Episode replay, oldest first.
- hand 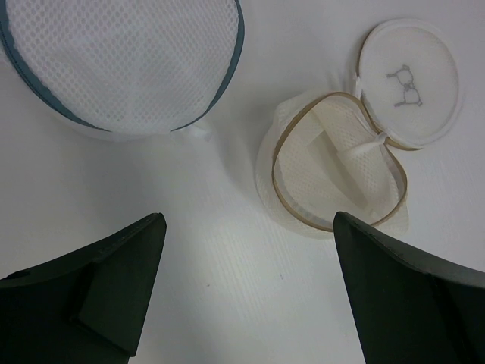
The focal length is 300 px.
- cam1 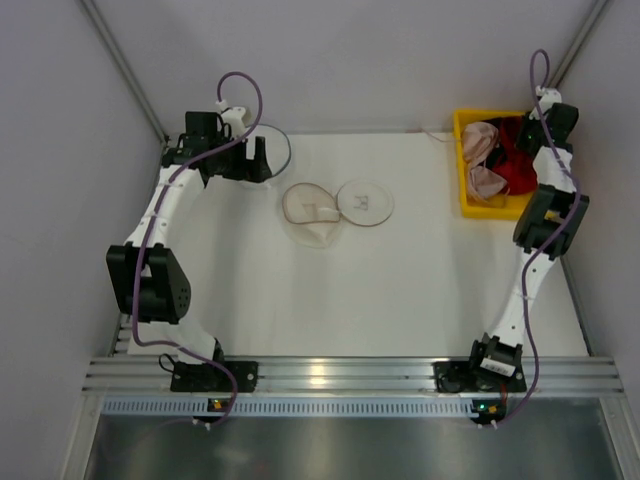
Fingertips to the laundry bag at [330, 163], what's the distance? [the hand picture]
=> 202 mm.
